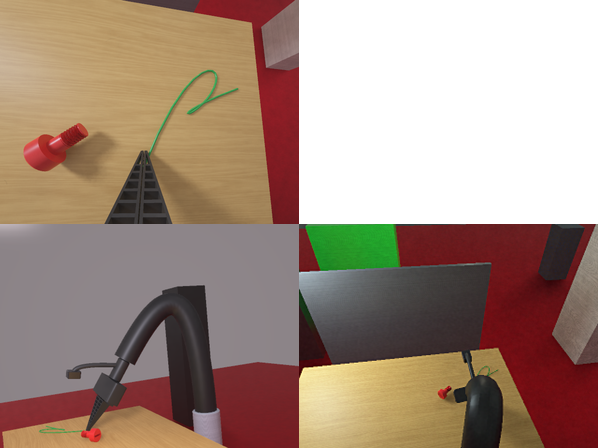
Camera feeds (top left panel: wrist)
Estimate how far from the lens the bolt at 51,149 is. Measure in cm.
approx. 12.8 cm

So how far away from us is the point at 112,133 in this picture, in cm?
approx. 16.7 cm

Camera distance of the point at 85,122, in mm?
approx. 164 mm

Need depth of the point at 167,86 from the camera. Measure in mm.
approx. 188 mm

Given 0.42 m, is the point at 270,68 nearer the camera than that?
no

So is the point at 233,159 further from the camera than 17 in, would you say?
no

